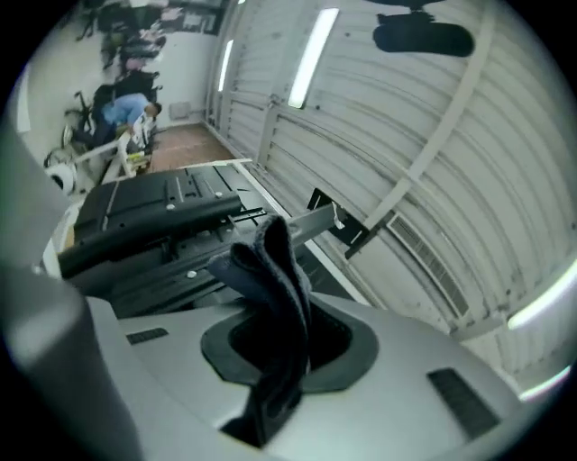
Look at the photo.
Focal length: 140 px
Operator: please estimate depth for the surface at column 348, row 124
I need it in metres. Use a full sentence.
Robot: The surface at column 348, row 124 has a depth from the camera of 1.21m.
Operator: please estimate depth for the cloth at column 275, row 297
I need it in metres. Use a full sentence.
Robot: Relative to the camera, the cloth at column 275, row 297 sits at a depth of 0.07m.
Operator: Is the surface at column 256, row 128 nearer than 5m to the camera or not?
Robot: yes
